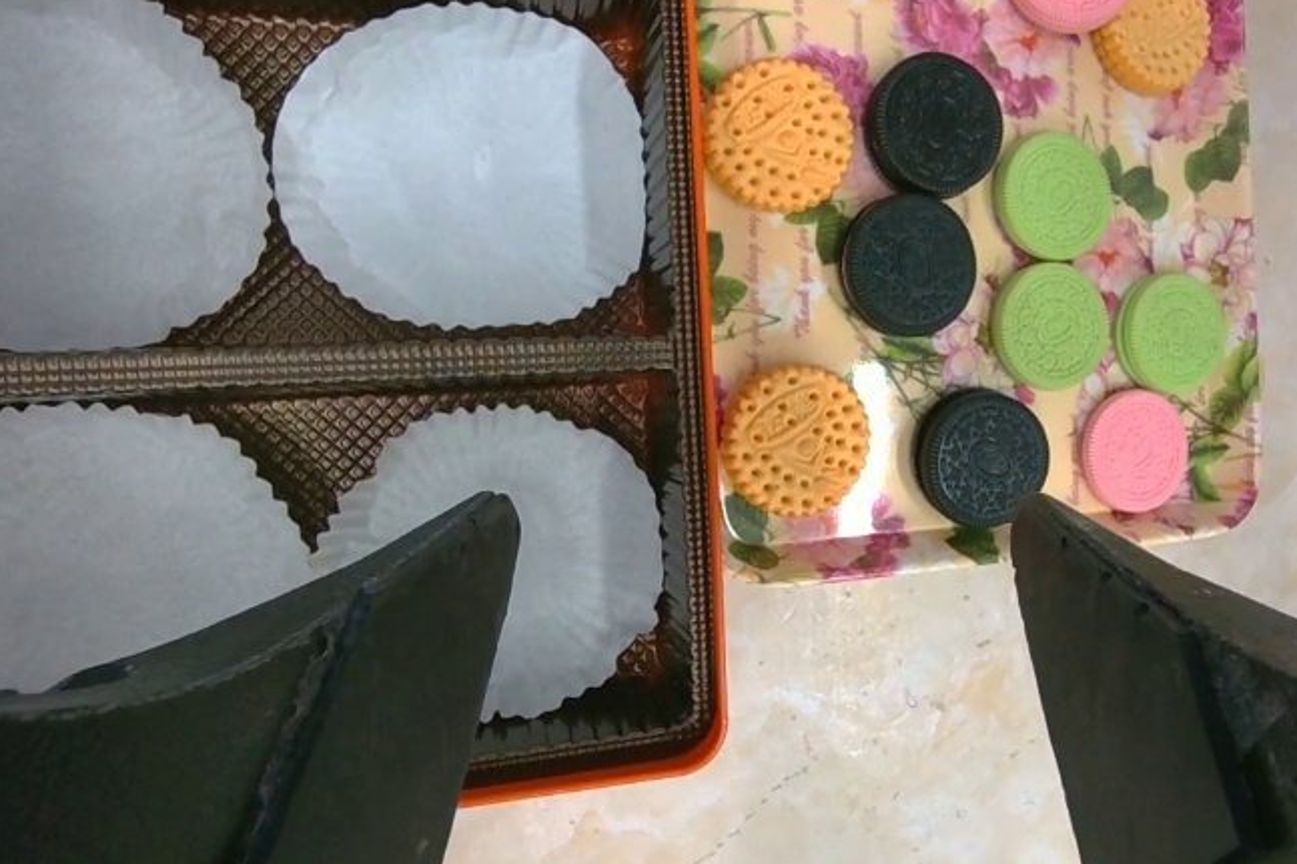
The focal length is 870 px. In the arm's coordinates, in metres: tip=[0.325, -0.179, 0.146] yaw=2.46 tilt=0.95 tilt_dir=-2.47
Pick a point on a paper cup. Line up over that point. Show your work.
Paper cup: at (460, 169)
Going straight down, the gripper lands at: (656, 491)
Offset right in the picture ≈ -0.056 m
Offset up in the picture ≈ 0.094 m
Picture right, in the arm's axes = (cos(yaw), sin(yaw)) = (cos(2.46), sin(2.46)) = (-0.777, 0.630)
Picture up, in the arm's axes = (-sin(yaw), cos(yaw)) = (-0.630, -0.777)
Move = offset right · picture right + offset up · picture up = -0.056 · (-0.777, 0.630) + 0.094 · (-0.630, -0.777) = (-0.016, -0.108) m
New position = tip + move = (0.325, -0.179) + (-0.016, -0.108) = (0.309, -0.287) m
Distance to move = √((-0.016)² + (-0.108)²) = 0.109 m
Lined up before the move (within 0.02 m)? 0.109 ≥ 0.02, so no
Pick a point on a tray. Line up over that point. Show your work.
Tray: at (790, 3)
Going straight down, the gripper lands at: (656, 491)
Offset right in the picture ≈ 0.045 m
Offset up in the picture ≈ 0.157 m
Picture right, in the arm's axes = (cos(yaw), sin(yaw)) = (cos(2.46), sin(2.46)) = (-0.777, 0.630)
Picture up, in the arm's axes = (-sin(yaw), cos(yaw)) = (-0.630, -0.777)
Move = offset right · picture right + offset up · picture up = 0.045 · (-0.777, 0.630) + 0.157 · (-0.630, -0.777) = (-0.134, -0.094) m
New position = tip + move = (0.325, -0.179) + (-0.134, -0.094) = (0.191, -0.273) m
Distance to move = √((-0.134)² + (-0.094)²) = 0.164 m
Lined up before the move (within 0.02 m)? 0.164 ≥ 0.02, so no
